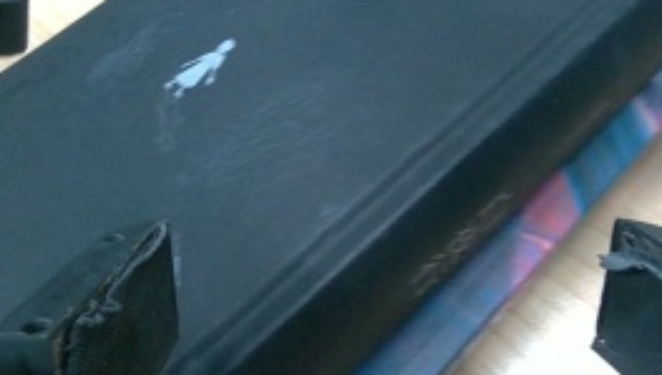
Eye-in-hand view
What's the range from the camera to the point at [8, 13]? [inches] 7.6 in
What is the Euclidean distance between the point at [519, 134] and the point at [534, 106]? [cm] 0.7 cm
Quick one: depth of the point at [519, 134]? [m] 0.129 m
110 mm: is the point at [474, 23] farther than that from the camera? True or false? True
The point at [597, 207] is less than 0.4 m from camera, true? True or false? True
